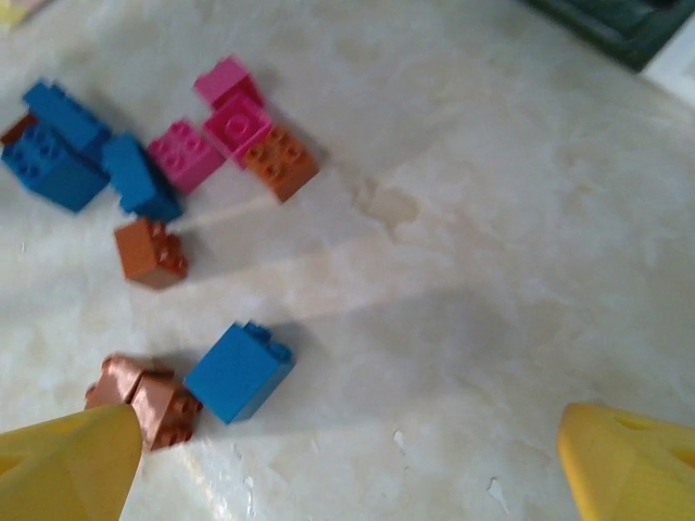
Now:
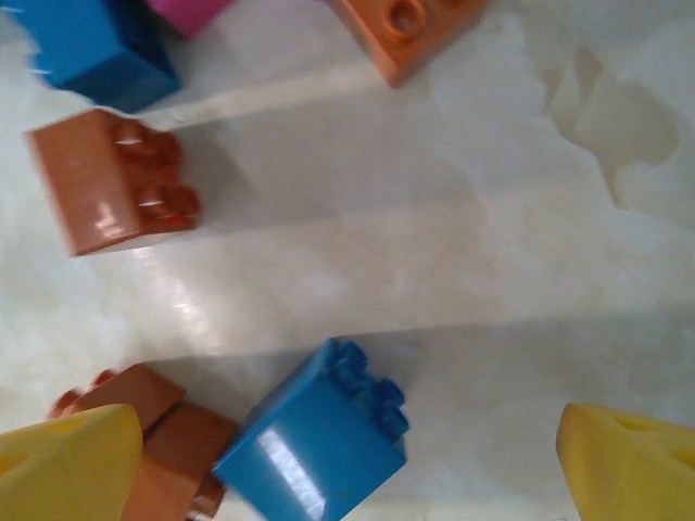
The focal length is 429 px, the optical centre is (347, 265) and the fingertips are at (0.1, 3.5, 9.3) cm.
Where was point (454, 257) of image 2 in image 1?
[316, 280]
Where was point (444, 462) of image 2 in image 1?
[324, 400]
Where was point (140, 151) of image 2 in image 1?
[161, 235]
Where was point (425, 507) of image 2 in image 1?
[314, 432]
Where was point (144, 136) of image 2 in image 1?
[163, 229]
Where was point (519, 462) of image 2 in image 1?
[368, 394]
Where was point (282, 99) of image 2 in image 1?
[230, 214]
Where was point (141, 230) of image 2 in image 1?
[157, 268]
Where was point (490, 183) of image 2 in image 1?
[331, 241]
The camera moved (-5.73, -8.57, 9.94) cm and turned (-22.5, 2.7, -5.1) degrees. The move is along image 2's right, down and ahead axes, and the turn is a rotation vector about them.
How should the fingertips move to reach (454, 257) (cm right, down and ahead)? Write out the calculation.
Match in image 1: (316, 280)
Lens distortion: small
Without the rotation = (316, 280) rotated by (22.5, -2.7, 5.1) degrees = (299, 100)
Disparity in y = 100 - 257 = -157 px
Pixels from centre = 100 - 265 = -165 px
Depth = (focal length × move down - pixels from centre × move ahead) / disparity = (429 × (-8.57) - (-165) × 9.94) / (-157) = (-3676.53 - (-1640.1)) / (-157) = -2036.43 / (-157) = 13.0 cm
Right of the camera = (x - centre x) × depth / focal length = (454 - 347) × 13.0 / 429 = 3.2 cm
Down from the camera = (y - centre y) × depth / focal length = (257 - 265) × 13.0 / 429 = -0.2 cm
Offset = (right, down, depth) - fingertips = (3.2, -0.2, 13.0) - (0.1, 3.5, 9.3) = (3.1, -3.7, 3.7) cm
Would the fingertips close on that exact spot? no
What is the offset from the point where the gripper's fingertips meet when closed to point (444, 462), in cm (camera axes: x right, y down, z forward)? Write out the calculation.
Match in image 1: (324, 400)
Lens distortion: small
Without the rotation = (324, 400) rotated by (22.5, -2.7, 5.1) degrees = (301, 224)
Disparity in y = 224 - 462 = -238 px
Pixels from centre = 224 - 265 = -41 px
Depth = (focal length × move down - pixels from centre × move ahead) / disparity = (429 × (-8.57) - (-41) × 9.94) / (-238) = (-3676.53 - (-407.54)) / (-238) = -3268.99 / (-238) = 13.7 cm
Right of the camera = (x - centre x) × depth / focal length = (444 - 347) × 13.7 / 429 = 3.1 cm
Down from the camera = (y - centre y) × depth / focal length = (462 - 265) × 13.7 / 429 = 6.3 cm
Offset = (right, down, depth) - fingertips = (3.1, 6.3, 13.7) - (0.1, 3.5, 9.3) = (3.0, 2.8, 4.4) cm
Would the fingertips close on that exact spot? no
